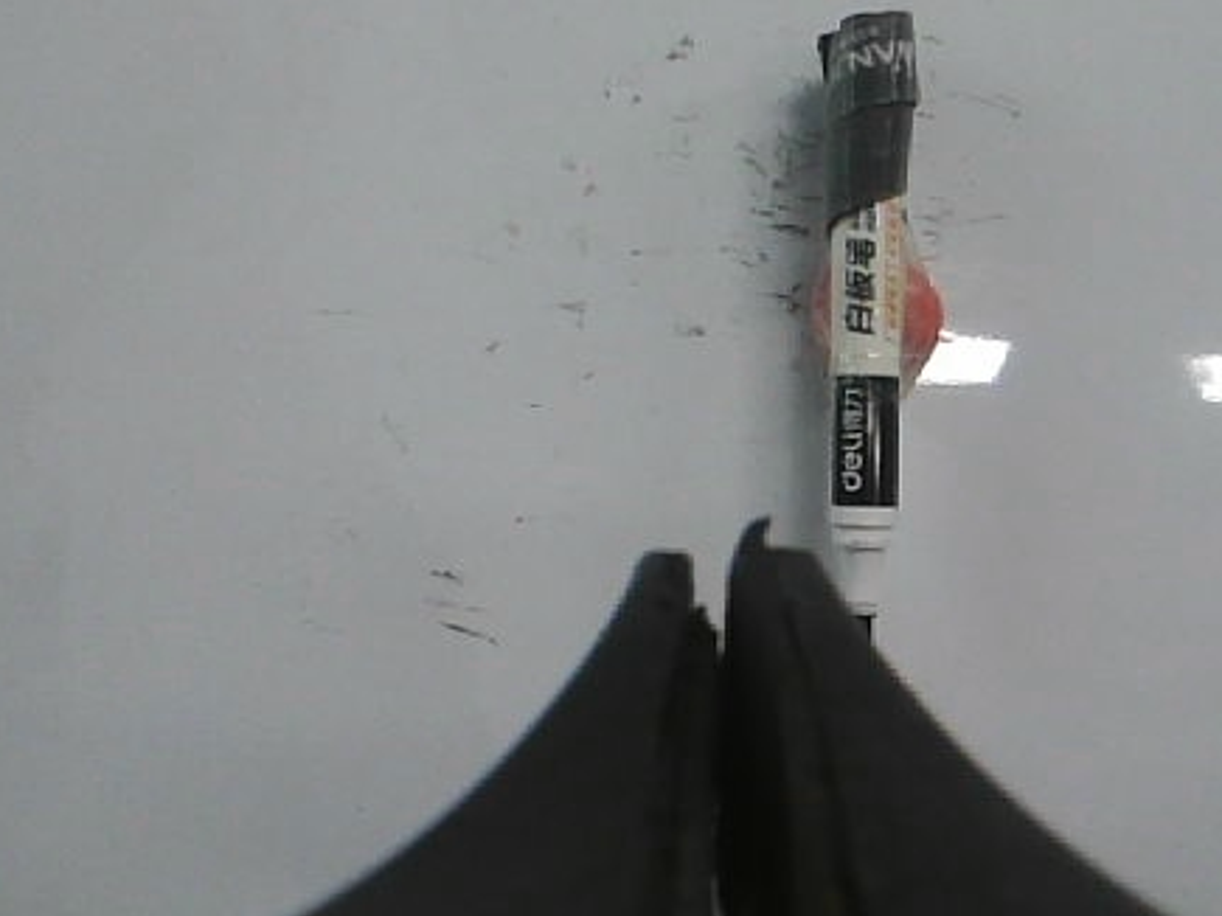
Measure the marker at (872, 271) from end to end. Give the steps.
Physical size ≈ 13.2 cm
Opposite edges: (868, 15), (879, 602)
Size in the image = √((879 − 868)² + (602 − 15)²) = 587 px
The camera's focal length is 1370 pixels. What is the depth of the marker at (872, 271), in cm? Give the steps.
Distance = focal length × physical size ÷ size in the image = 1370 × 13.2 ÷ 587 = 30.8 cm
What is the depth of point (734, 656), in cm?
11.1
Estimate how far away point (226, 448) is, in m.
0.323
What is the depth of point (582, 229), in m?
0.324
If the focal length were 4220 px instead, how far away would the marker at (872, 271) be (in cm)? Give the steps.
Distance = focal length × physical size ÷ size in the image = 4220 × 13.2 ÷ 587 = 94.9 cm
